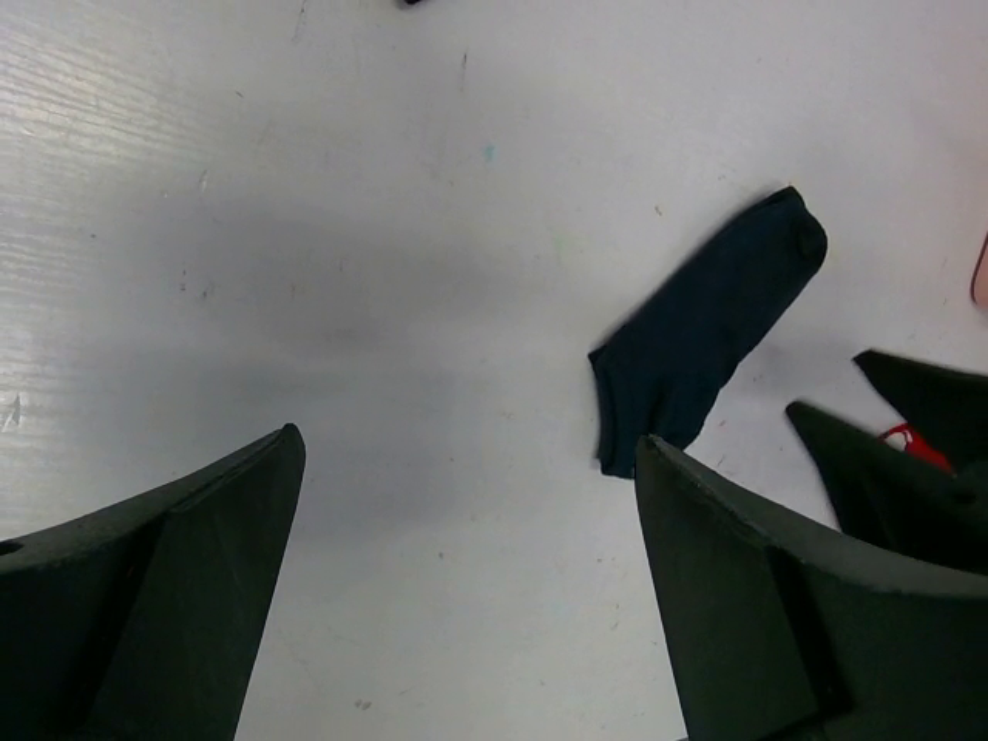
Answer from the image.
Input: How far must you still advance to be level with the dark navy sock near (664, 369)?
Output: 5.1 inches or so.
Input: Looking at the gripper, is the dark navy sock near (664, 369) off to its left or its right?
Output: Should be right.
